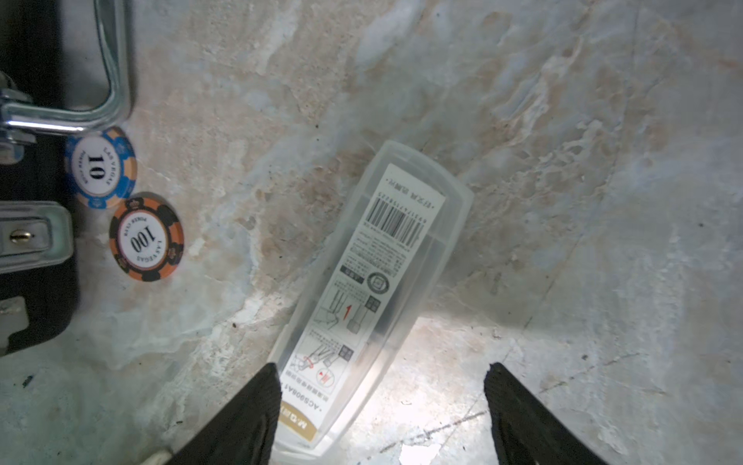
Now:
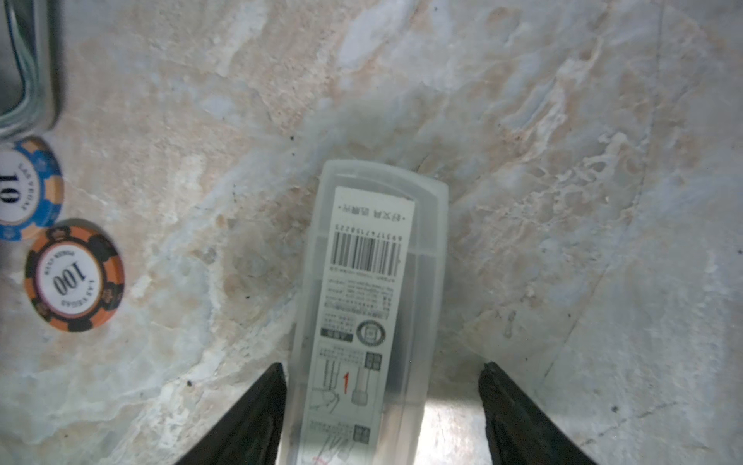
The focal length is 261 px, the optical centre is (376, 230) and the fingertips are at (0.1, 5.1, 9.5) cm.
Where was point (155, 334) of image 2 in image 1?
[208, 285]
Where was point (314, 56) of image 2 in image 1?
[335, 57]
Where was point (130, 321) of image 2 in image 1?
[188, 275]
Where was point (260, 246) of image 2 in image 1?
[291, 215]
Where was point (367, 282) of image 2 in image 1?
[388, 245]
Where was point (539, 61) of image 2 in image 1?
[526, 58]
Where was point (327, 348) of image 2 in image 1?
[342, 282]
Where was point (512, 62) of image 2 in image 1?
[503, 60]
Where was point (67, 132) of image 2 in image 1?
[139, 122]
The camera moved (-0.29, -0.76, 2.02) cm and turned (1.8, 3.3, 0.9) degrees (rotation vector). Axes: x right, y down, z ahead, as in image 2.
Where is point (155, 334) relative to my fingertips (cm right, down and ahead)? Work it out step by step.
Match in image 1: (208, 285)
Lens distortion: small
With the camera's turn undone = (208, 285) rotated by (-1.8, -3.3, -0.9) degrees = (186, 299)
Shift in y = 299 - 334 = -35 px
Pixels from centre = 299 - 230 = 69 px
Depth = (focal length · move down - pixels from centre · move ahead) / shift = (261 · (-0.76) - 69 · 2.02) / (-35) = (-198.36 - 139.38) / (-35) = -337.74 / (-35) = 9.6 cm
Right of the camera ≈ -8.2 cm
Down from the camera ≈ 3.6 cm
Offset = (right, down, depth) - fingertips = (-8.2, 3.6, 9.6) - (0.1, 5.1, 9.5) = (-8.3, -1.5, 0.1) cm
Would closing now pinch that exact spot? no
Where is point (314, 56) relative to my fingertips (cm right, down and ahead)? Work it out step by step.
Match in image 1: (335, 57)
Lens distortion: small, but non-square pixels can throw off triangulation
Depth ≈ 9.5 cm
Right of the camera ≈ -2.3 cm
Down from the camera ≈ -5.9 cm
Offset = (right, down, depth) - fingertips = (-2.3, -5.9, 9.5) - (0.1, 5.1, 9.5) = (-2.4, -11.0, 0.0) cm
Would closing now pinch that exact spot? no
